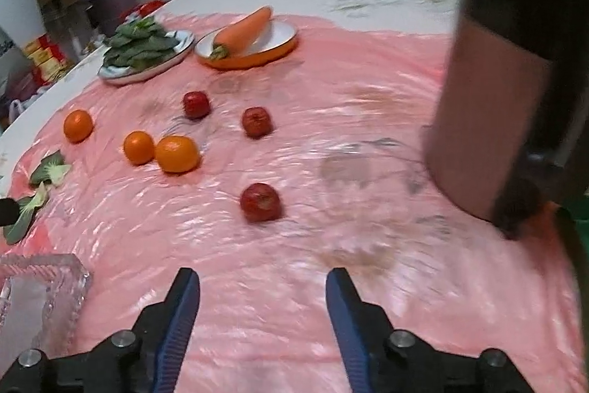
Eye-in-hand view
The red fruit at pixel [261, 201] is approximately 3.1 cm in width.
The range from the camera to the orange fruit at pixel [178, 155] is 31.8 cm.
